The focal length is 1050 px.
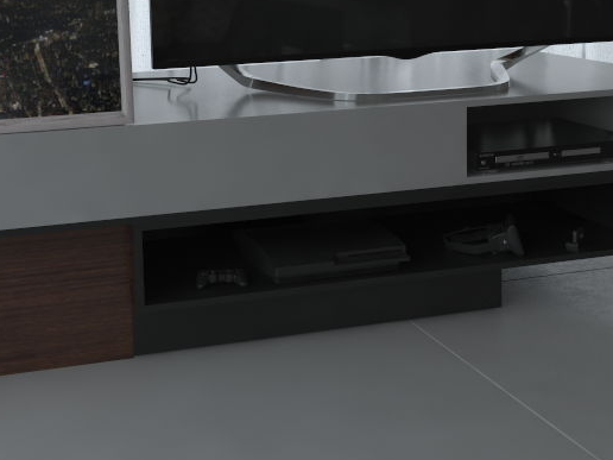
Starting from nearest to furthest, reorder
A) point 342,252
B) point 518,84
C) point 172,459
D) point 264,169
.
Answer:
point 172,459, point 264,169, point 342,252, point 518,84

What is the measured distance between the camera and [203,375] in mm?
2170

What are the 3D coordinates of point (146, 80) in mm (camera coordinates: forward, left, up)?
(2665, 410, 381)

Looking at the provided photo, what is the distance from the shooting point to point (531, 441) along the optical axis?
1.92 m

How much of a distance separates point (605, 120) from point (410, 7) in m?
0.60

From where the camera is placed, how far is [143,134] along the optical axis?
6.82 feet

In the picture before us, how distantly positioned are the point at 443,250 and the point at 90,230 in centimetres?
86

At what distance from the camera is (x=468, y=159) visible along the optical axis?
7.90ft

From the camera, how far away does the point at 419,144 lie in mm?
2308

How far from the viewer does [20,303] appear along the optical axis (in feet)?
7.00

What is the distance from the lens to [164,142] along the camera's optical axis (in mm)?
2099

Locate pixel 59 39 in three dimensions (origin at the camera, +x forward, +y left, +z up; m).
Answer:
(1.99, 0.48, 0.37)

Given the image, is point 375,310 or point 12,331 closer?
point 12,331

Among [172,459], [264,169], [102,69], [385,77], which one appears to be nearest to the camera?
[172,459]

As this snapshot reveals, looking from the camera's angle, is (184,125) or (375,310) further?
(375,310)

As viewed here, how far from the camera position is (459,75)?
8.95ft

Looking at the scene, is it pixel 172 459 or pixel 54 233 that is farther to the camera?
pixel 54 233

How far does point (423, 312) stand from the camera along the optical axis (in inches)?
97.5

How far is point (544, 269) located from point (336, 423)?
1058 mm

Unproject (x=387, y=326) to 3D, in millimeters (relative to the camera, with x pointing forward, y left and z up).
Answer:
(2438, -178, -209)

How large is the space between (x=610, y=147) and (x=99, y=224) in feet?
3.90

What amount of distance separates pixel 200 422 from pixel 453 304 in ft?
2.52

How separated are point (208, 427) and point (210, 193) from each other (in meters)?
0.47
